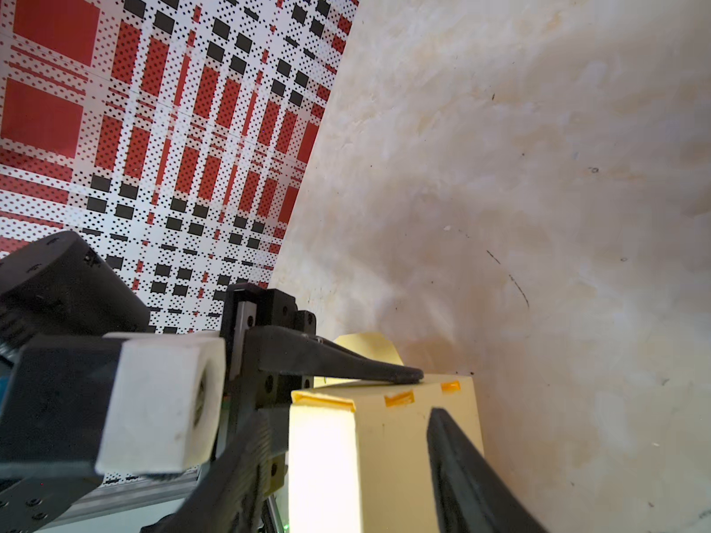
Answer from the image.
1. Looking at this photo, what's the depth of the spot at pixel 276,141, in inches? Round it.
21
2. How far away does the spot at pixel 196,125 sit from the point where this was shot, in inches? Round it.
18
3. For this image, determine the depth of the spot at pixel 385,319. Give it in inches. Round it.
12
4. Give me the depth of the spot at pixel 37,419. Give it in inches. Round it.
3
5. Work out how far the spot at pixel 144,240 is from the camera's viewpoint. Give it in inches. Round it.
19
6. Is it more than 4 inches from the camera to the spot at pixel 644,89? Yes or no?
Yes.
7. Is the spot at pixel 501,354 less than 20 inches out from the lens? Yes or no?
Yes.
